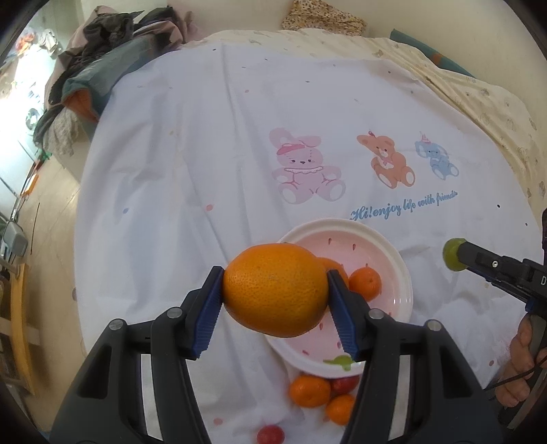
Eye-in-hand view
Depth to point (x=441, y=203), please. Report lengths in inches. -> 12.0 in
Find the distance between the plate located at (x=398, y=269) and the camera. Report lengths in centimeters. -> 24.1 cm
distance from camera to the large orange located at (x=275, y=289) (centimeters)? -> 9.0 cm
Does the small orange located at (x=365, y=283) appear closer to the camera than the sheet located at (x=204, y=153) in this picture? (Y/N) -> Y
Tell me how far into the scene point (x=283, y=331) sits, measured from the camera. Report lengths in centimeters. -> 8.9 cm
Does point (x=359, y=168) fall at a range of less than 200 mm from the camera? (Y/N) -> N
